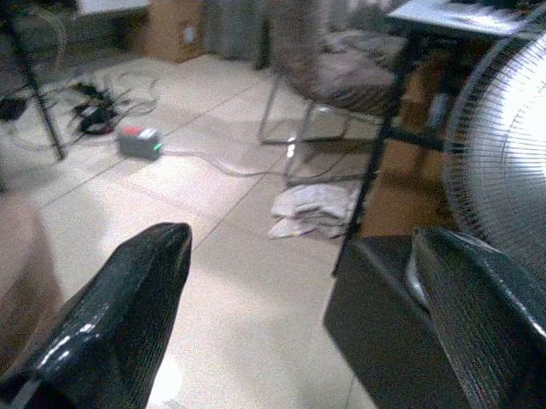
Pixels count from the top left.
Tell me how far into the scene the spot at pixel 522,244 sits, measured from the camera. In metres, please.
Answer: 0.510 metres.
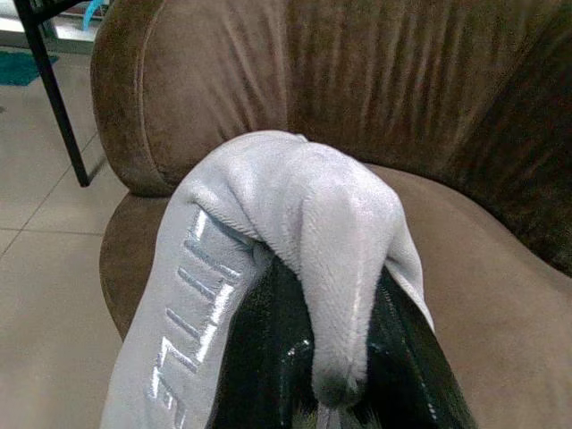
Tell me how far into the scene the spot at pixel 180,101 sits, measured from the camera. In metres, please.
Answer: 0.510 metres.
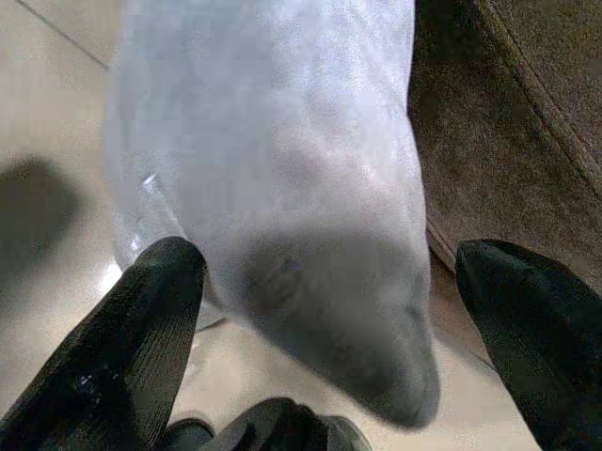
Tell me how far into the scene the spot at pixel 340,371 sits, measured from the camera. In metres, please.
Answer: 0.089 metres.
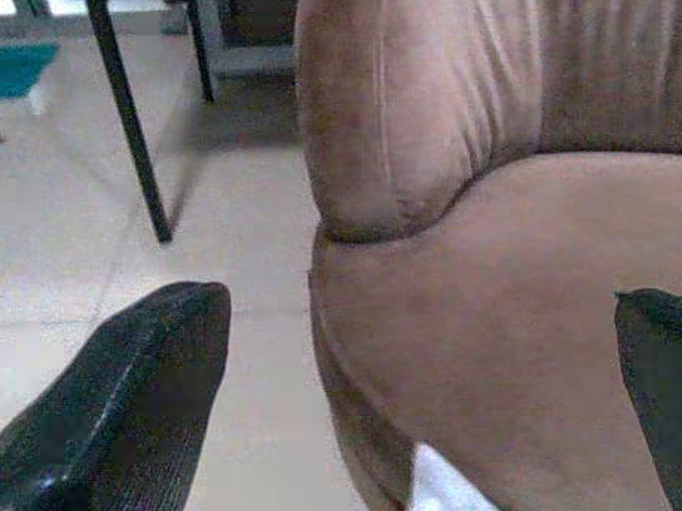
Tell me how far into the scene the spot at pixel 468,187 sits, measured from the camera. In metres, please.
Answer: 0.702 metres.
